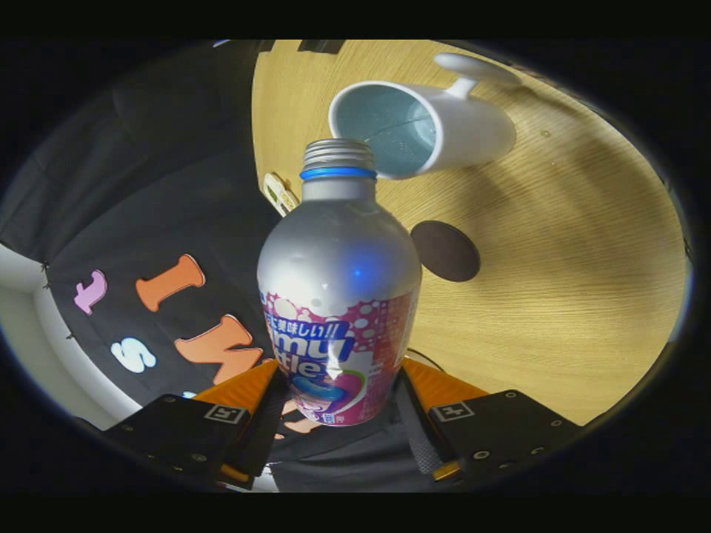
**i need the depth for the point at (172,352)
Answer in centimetres.**
The camera sees the point at (172,352) at a depth of 50.6 cm.

**i need the depth for the point at (277,366)
Answer in centimetres.**
The camera's distance to the point at (277,366) comes out to 11.8 cm.

**depth of the point at (225,203)
Answer in centimetres.**
Along the camera's viewing axis, the point at (225,203) is 59.4 cm out.

